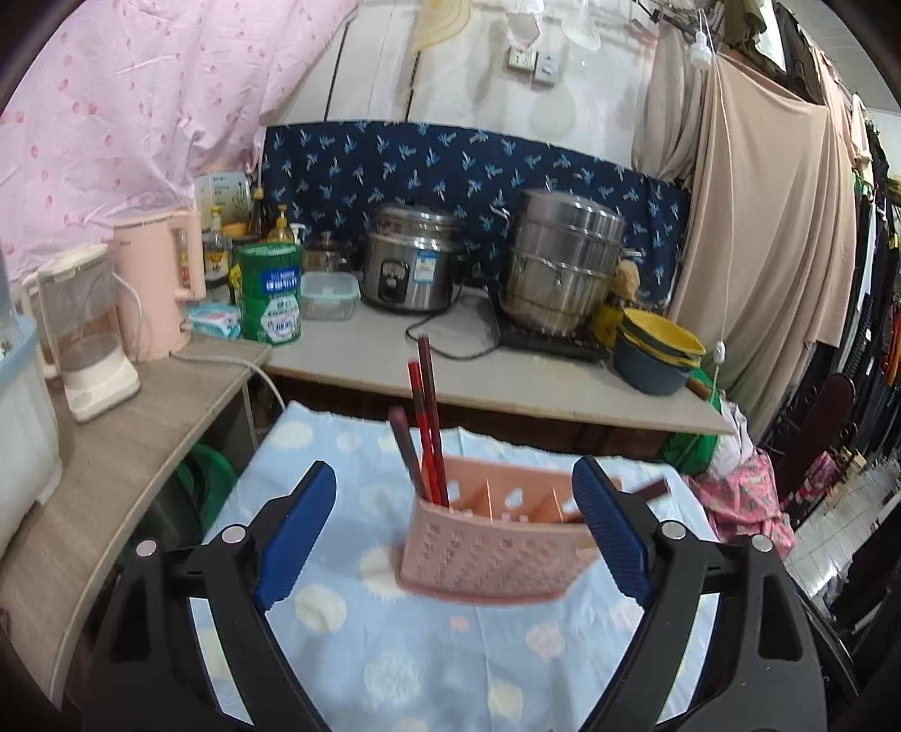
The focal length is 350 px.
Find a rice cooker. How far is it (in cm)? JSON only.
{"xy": [408, 265], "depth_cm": 77.2}
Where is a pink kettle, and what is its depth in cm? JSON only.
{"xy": [160, 282], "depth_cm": 40.1}
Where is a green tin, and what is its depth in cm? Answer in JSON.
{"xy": [270, 293], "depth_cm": 54.9}
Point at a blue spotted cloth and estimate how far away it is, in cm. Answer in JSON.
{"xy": [338, 631], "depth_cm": 22.6}
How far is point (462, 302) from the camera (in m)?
1.02
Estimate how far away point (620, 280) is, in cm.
83.5
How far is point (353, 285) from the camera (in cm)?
79.3
